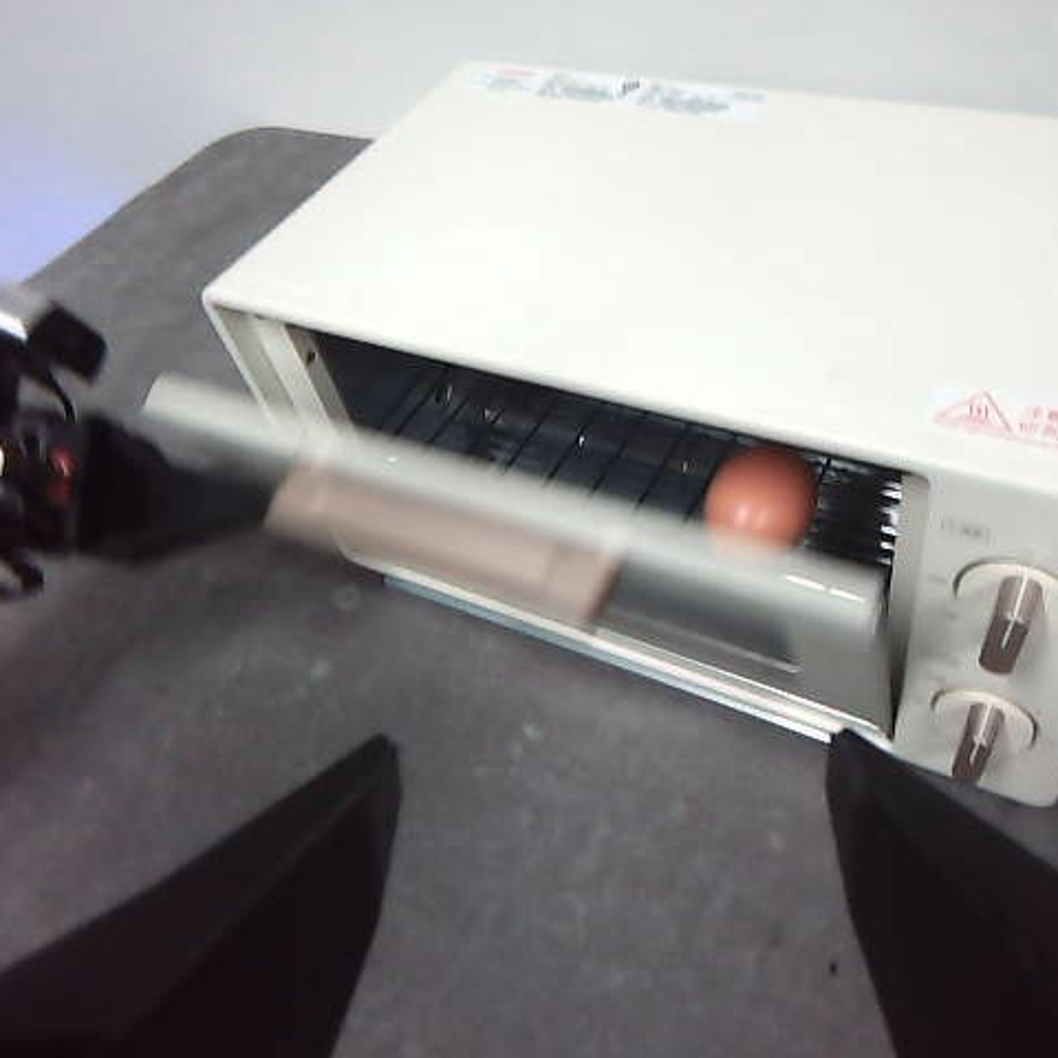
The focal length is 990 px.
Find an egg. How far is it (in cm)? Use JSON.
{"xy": [763, 492], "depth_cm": 41.1}
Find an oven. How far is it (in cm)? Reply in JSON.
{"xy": [770, 221], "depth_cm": 37.8}
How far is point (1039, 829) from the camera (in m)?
0.419
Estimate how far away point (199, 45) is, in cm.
88.4
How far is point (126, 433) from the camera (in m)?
0.458
